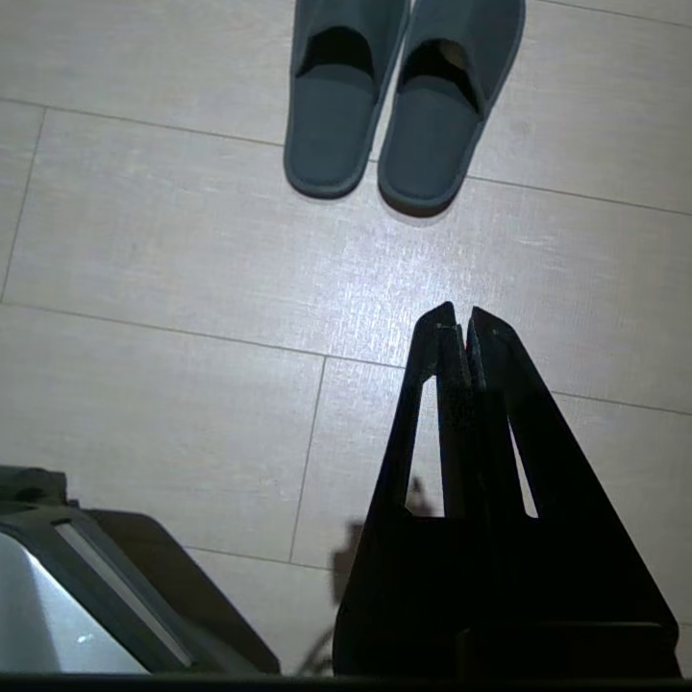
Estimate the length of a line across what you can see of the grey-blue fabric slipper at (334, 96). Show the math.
Actual span ≈ 9.0 cm
Edge pixels: (290, 93), (382, 100)
Span in pixels = sqrt((382 - 290)^2 + (100 - 93)^2) = 92 px
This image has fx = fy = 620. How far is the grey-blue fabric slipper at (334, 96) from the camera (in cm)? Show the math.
Depth = focal length * actual span / span in pixels = 620 * 9.0 / 92 = 60.7 cm
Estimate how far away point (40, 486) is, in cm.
53.3
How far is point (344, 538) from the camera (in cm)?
58.0
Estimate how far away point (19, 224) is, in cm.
59.5
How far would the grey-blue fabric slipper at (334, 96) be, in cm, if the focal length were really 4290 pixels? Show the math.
Depth = focal length * actual span / span in pixels = 4290 * 9.0 / 92 = 419.7 cm
